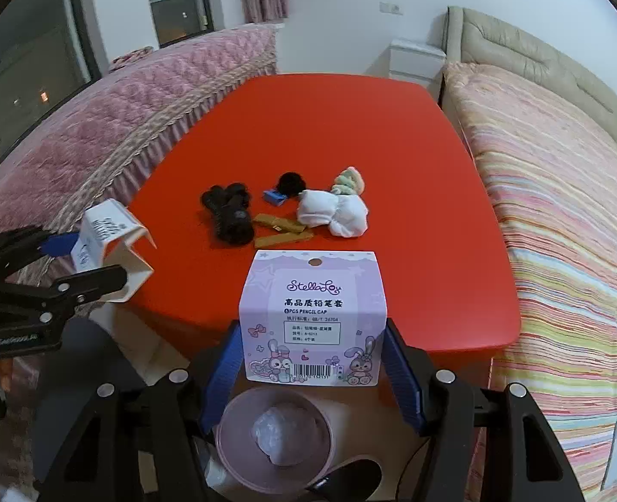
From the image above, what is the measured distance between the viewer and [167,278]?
0.841 ft

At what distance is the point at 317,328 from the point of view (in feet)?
0.357

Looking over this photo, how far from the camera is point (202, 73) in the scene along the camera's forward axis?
0.494 meters

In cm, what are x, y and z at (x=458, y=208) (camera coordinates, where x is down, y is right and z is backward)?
(-5.6, 19.2, -29.7)

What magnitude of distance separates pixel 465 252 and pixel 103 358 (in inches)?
17.62

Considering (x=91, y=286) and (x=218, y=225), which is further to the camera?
(x=218, y=225)

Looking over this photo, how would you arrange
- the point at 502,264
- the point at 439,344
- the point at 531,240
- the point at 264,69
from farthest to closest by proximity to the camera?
1. the point at 264,69
2. the point at 531,240
3. the point at 502,264
4. the point at 439,344

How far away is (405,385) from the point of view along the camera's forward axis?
0.246 ft

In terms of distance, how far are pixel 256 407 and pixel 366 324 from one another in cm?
49.9

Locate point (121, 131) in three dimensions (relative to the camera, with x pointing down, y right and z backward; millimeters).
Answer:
(-223, -342, -360)

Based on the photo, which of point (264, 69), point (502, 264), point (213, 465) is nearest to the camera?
point (502, 264)

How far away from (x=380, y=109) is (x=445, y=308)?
0.431 metres

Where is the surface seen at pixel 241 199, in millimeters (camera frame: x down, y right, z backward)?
(-59, -76, -291)

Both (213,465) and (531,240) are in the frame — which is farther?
(213,465)

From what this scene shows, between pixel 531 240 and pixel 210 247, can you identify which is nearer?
pixel 210 247

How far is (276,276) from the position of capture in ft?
0.401

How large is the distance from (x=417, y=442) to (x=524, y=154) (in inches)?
31.29

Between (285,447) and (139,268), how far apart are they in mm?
568

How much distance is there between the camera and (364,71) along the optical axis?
169.9 cm

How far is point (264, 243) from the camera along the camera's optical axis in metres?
0.271

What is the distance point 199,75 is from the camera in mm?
487

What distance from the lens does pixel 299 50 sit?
170.2 centimetres

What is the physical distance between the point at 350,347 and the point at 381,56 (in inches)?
84.82
